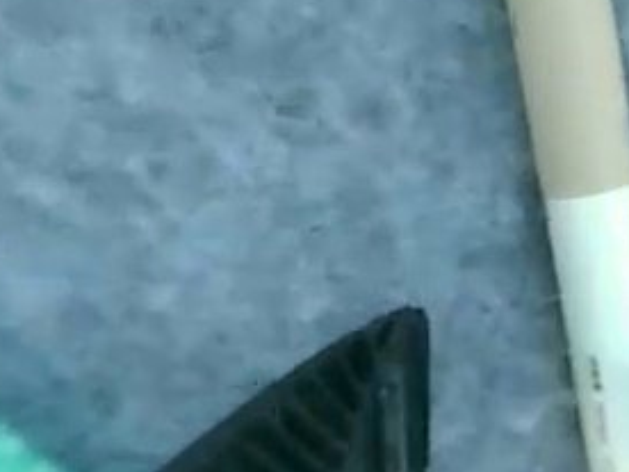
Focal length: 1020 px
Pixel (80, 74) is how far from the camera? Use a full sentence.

As far as I can tell, pixel (80, 74) is 4.9 in from the camera.

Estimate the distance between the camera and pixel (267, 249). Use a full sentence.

The distance from the camera to pixel (267, 249) is 4.8 in.

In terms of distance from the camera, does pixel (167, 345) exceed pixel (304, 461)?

Yes

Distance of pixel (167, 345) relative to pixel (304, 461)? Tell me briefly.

Straight-line distance, pixel (304, 461) to pixel (167, 345): 1.2 in.

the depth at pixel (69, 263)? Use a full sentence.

Along the camera's viewing axis, pixel (69, 263) is 5.0 in out.

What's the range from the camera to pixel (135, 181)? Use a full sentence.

In camera coordinates, pixel (135, 181) has a depth of 4.9 in.

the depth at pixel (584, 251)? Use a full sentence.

The distance between the lens and pixel (584, 251) is 4.4 in.

